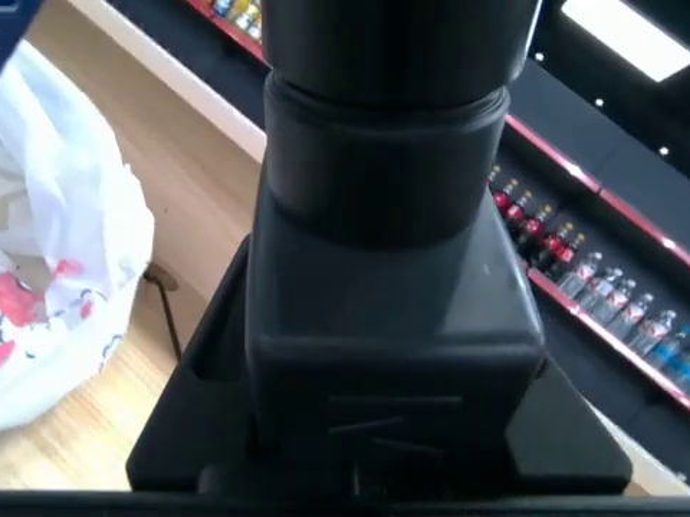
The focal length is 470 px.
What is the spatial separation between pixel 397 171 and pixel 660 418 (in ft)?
7.482

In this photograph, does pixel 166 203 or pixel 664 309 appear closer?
pixel 166 203

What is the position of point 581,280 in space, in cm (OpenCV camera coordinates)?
(93.5, 9.0, 192.5)

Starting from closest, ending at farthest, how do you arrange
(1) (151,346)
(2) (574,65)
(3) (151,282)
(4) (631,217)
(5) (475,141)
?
1. (5) (475,141)
2. (1) (151,346)
3. (3) (151,282)
4. (4) (631,217)
5. (2) (574,65)

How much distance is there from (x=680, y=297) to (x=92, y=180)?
7.070ft

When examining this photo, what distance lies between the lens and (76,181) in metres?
0.316

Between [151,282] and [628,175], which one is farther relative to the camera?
[628,175]

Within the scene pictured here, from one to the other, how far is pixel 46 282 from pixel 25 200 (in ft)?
0.248

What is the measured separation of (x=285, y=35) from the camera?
57mm

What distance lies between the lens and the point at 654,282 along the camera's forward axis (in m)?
1.899

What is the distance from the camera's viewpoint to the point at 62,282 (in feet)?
0.955

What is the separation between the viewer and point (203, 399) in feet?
0.248

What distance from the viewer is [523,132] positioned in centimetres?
187.5

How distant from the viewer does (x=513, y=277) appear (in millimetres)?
66

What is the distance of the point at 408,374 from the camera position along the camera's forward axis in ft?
0.189

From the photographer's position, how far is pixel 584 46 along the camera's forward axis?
2.144 meters

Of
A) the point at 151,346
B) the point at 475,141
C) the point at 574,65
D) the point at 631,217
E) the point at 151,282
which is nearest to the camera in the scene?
the point at 475,141

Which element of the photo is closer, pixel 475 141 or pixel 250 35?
pixel 475 141

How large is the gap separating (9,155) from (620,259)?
2.068m

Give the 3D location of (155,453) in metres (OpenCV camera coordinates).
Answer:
(-0.028, 0.029, 0.068)

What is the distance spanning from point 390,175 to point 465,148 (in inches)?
0.41

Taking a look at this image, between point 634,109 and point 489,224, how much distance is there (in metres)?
2.378

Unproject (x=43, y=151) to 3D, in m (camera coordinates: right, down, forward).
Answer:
(-0.207, -0.074, 0.311)
